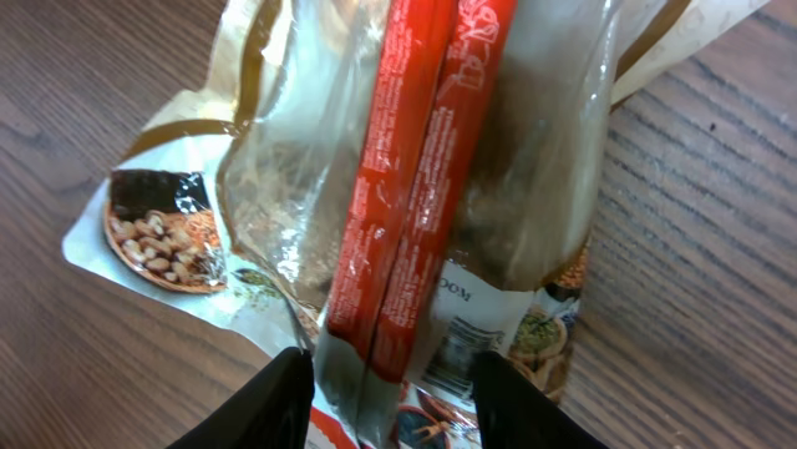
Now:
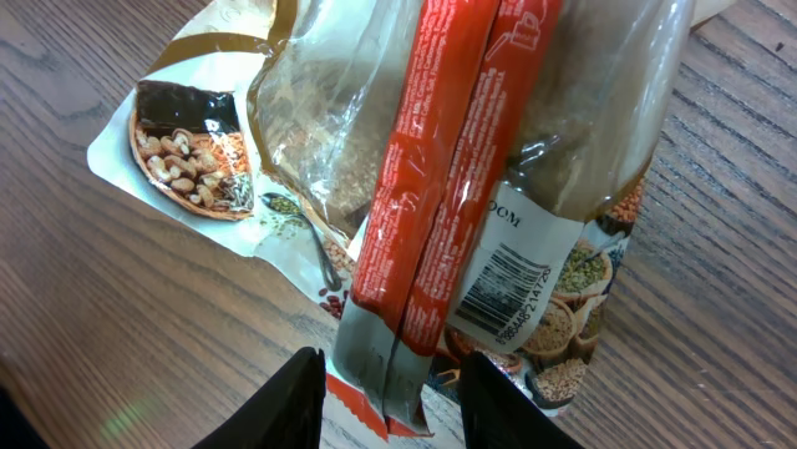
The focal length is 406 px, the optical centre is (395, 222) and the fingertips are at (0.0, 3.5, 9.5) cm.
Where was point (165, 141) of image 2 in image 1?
[138, 224]
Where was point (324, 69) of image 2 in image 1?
[286, 154]
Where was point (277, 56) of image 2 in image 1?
[243, 137]
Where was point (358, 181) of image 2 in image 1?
[321, 259]
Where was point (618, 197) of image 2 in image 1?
[563, 267]
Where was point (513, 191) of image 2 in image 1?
[461, 269]
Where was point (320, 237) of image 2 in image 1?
[293, 306]
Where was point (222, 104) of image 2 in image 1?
[193, 183]
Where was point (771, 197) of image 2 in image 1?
[722, 264]
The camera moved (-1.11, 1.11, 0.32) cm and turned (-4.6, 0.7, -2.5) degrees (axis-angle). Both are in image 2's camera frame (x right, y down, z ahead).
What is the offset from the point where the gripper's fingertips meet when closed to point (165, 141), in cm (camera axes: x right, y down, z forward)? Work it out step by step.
Same point in image 1: (138, 224)
Lens distortion: small
With the camera's turn undone = (138, 224) rotated by (4.6, -0.7, 2.5) degrees = (131, 180)
Parallax in y = 180 - 141 = 39 px
Pixels from centre = 180 - 222 = -42 px
Depth = (focal length * move down - pixels from centre * move ahead) / parallax = (406 * 1.11 - (-42) * 0.32) / 39 = (450.66 - (-13.44)) / 39 = 464.1 / 39 = 11.9 cm
Right of the camera = (x - centre x) * depth / focal length = (165 - 395) * 11.9 / 406 = -6.7 cm
Down from the camera = (y - centre y) * depth / focal length = (141 - 222) * 11.9 / 406 = -2.4 cm
Offset = (right, down, depth) - fingertips = (-6.7, -2.4, 11.9) - (0.0, 3.5, 9.5) = (-6.7, -5.9, 2.4) cm
If I closed now, would that point be between the fingertips? no
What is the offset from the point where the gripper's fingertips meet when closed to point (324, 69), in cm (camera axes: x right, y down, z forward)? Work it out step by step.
Same point in image 1: (286, 154)
Lens distortion: small
With the camera's turn undone = (286, 154) rotated by (4.6, -0.7, 2.5) degrees = (283, 115)
Parallax in y = 115 - 69 = 46 px
Pixels from centre = 115 - 222 = -107 px
Depth = (focal length * move down - pixels from centre * move ahead) / parallax = (406 * 1.11 - (-107) * 0.32) / 46 = (450.66 - (-34.24)) / 46 = 484.9 / 46 = 10.5 cm
Right of the camera = (x - centre x) * depth / focal length = (324 - 395) * 10.5 / 406 = -1.8 cm
Down from the camera = (y - centre y) * depth / focal length = (69 - 222) * 10.5 / 406 = -4.0 cm
Offset = (right, down, depth) - fingertips = (-1.8, -4.0, 10.5) - (0.0, 3.5, 9.5) = (-1.8, -7.5, 1.0) cm
If I closed now, would that point be between the fingertips? no
